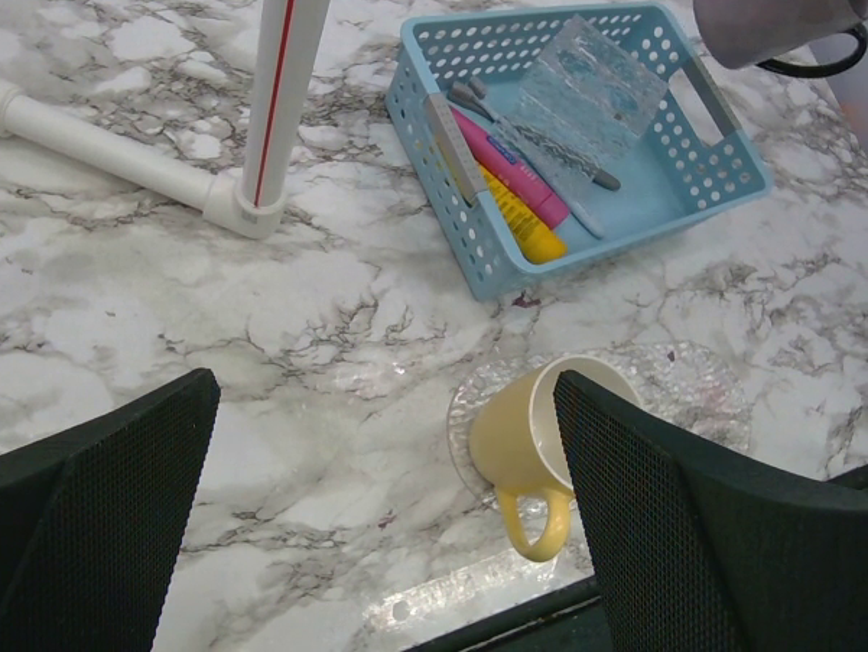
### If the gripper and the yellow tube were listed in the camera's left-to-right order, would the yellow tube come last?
yes

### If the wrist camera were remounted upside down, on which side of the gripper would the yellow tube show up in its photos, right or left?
left

